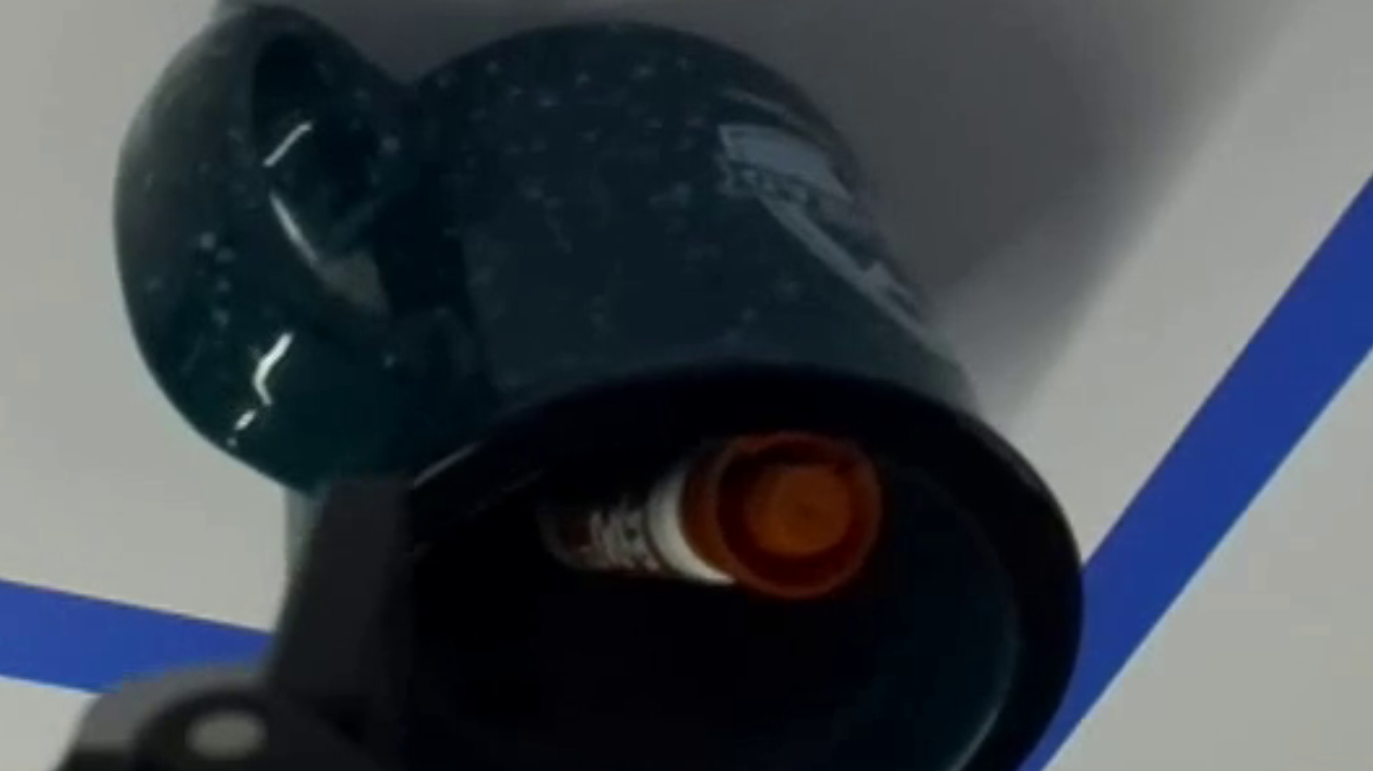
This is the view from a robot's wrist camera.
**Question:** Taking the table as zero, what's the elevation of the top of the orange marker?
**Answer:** 4.3 in

